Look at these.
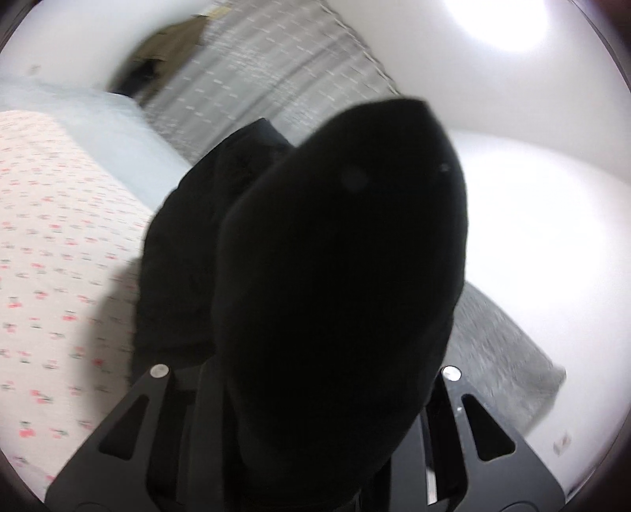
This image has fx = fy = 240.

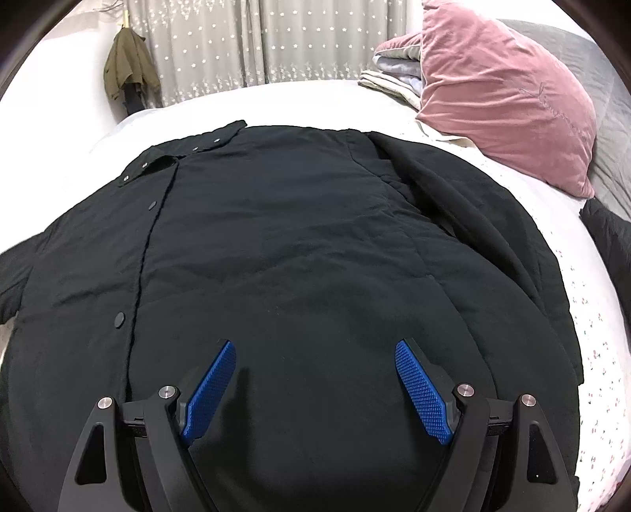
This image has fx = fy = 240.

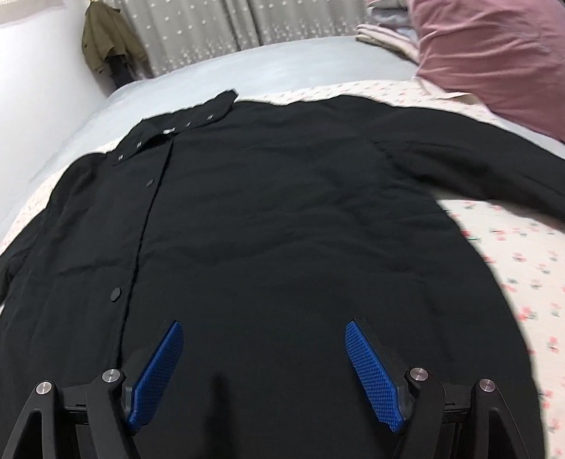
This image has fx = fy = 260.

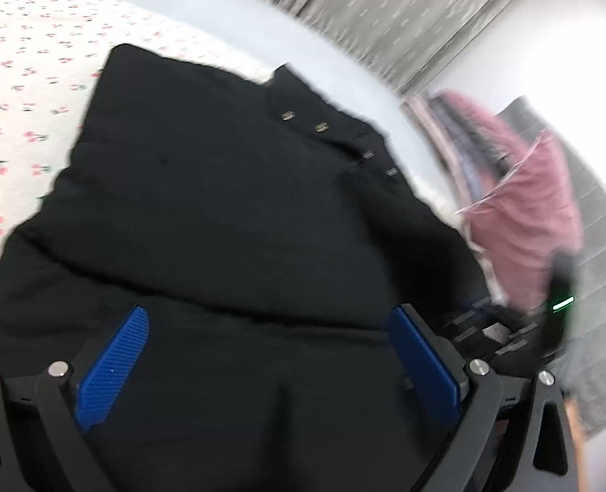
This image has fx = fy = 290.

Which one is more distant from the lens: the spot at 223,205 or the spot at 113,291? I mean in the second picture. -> Between the spot at 223,205 and the spot at 113,291, the greater distance from the camera belongs to the spot at 223,205.
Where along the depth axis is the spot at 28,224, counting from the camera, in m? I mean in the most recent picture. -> The distance from the camera to the spot at 28,224 is 0.1 metres.
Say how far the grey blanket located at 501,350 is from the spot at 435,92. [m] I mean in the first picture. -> The real-world distance between the grey blanket located at 501,350 and the spot at 435,92 is approximately 2.3 metres.
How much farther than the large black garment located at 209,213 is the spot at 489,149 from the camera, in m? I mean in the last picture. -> The distance from the camera to the spot at 489,149 exceeds that to the large black garment located at 209,213 by 0.6 metres.
